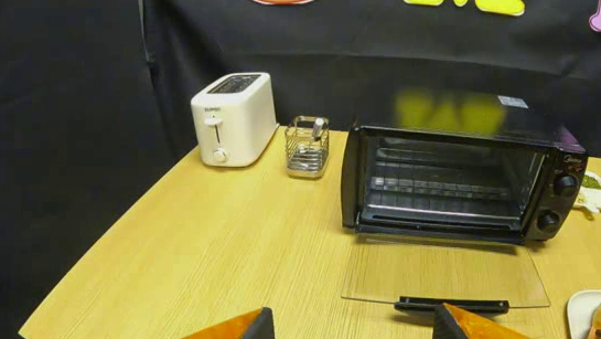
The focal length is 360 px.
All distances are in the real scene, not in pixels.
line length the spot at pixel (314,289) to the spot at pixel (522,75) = 30.2 in
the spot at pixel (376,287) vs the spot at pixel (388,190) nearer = the spot at pixel (376,287)
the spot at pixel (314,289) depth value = 16.4 in
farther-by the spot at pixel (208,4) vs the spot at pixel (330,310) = 16.1 in
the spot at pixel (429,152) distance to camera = 22.7 in
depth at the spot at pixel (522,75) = 28.9 in
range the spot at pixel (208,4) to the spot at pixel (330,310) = 32.4 in
